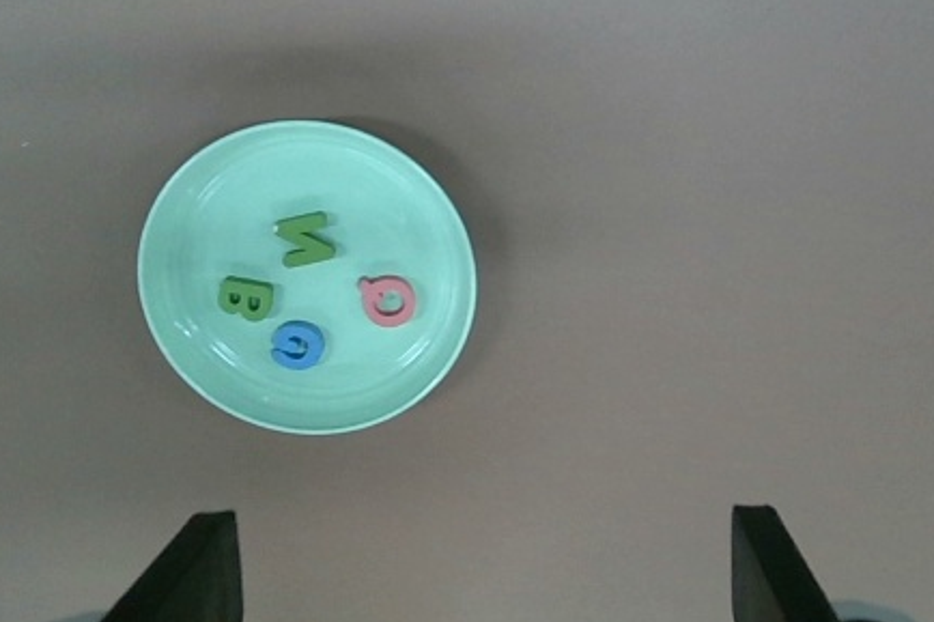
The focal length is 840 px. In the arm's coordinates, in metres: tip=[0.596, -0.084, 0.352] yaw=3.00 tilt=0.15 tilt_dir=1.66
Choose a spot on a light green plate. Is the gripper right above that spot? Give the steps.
Light green plate: pixel (394, 224)
Spot straight below the gripper: (496, 165)
Gap right in the picture ≈ -0.063 m
Gap up in the picture ≈ -0.035 m
Picture right, in the arm's axes = (cos(yaw), sin(yaw)) = (cos(3.00), sin(3.00)) = (-0.990, 0.141)
Picture up, in the arm's axes = (-sin(yaw), cos(yaw)) = (-0.141, -0.990)
Move = gap right · picture right + gap up · picture up = -0.063 · (-0.990, 0.141) + (-0.035) · (-0.141, -0.990) = (0.067, 0.026) m
Goal = tip + move = (0.596, -0.084) + (0.067, 0.026) = (0.663, -0.058) m
Length of the move = √(0.067² + 0.026²) = 0.072 m
Lined up (within 0.02 m)? 0.072 ≥ 0.02, so no
